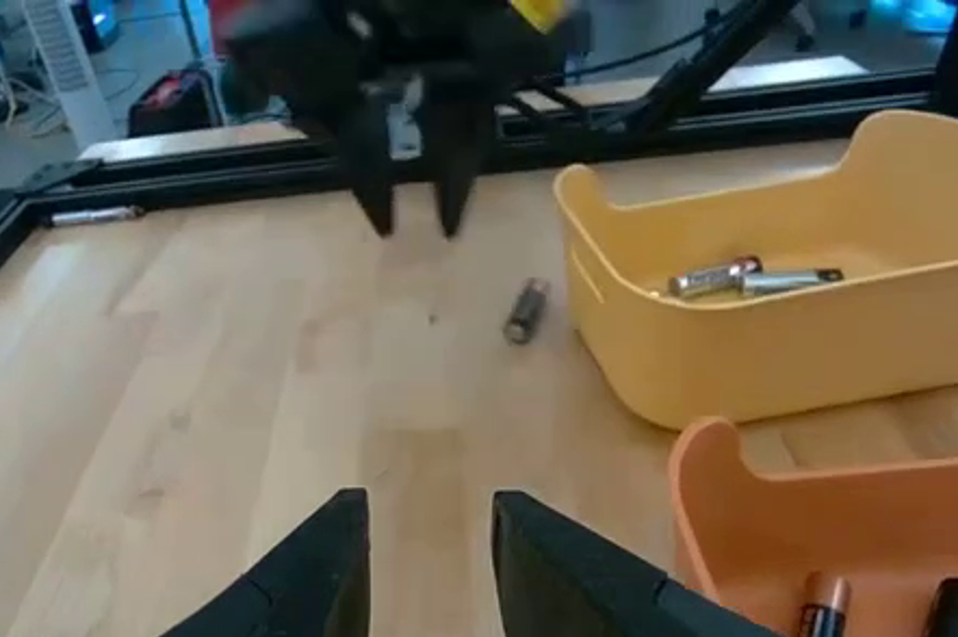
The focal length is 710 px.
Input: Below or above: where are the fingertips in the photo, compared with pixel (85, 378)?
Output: Below.
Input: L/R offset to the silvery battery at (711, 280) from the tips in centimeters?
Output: Right by 17.3 centimeters.
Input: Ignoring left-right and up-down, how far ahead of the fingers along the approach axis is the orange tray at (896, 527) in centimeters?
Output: Around 11.1 centimeters.
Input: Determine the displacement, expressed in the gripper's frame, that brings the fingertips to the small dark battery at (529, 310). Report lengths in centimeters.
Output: Right by 7.5 centimeters / down by 3.6 centimeters / forward by 30.0 centimeters.
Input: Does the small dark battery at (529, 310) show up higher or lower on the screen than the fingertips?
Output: Higher.
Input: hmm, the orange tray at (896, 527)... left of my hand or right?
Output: Right.
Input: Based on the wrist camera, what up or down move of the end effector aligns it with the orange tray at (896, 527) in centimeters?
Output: Down by 6.7 centimeters.
